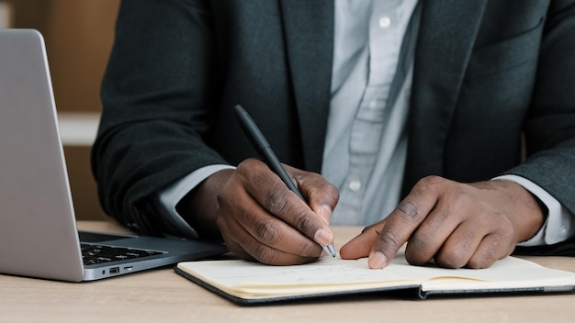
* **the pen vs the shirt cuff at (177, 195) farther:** the shirt cuff
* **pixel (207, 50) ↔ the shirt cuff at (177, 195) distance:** 266 mm
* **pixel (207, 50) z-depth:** 1295 mm
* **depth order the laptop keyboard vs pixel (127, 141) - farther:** pixel (127, 141)
